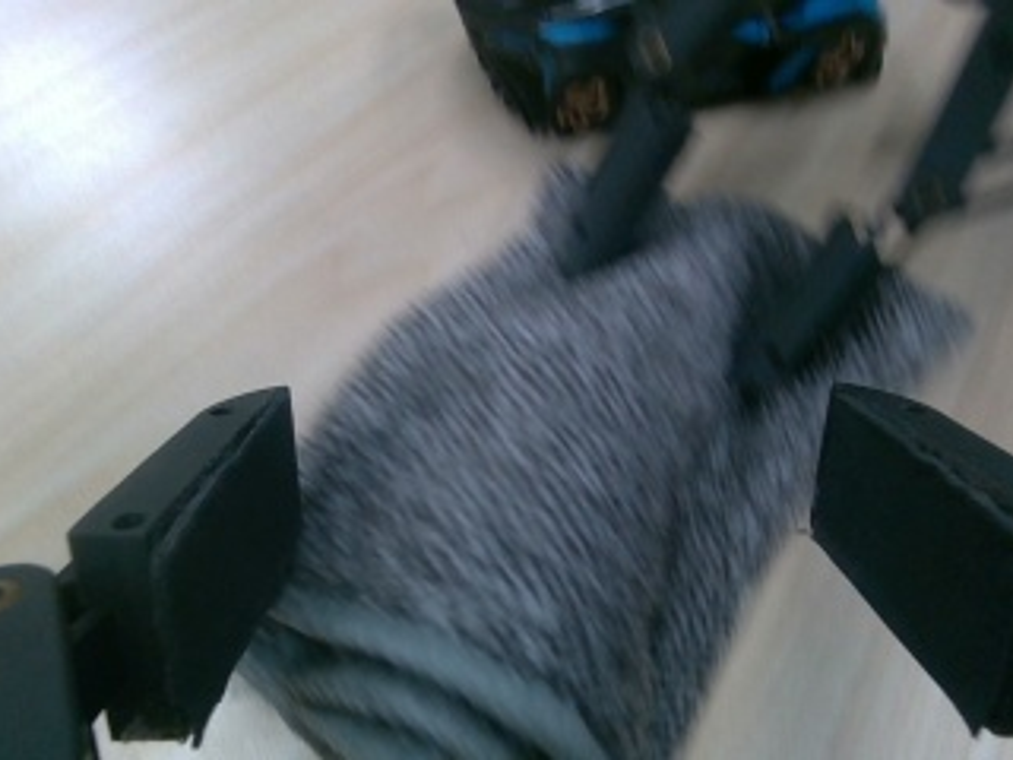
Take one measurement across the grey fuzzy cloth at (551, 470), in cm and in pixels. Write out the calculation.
Real size ≈ 8.7 cm
Opposite edges: (374, 348), (742, 601)
Size in the image = sqrt((742 - 374)^2 + (601 - 348)^2) = 447 px
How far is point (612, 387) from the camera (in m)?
0.107
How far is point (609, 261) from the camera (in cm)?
14.4
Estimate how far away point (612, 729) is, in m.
0.089
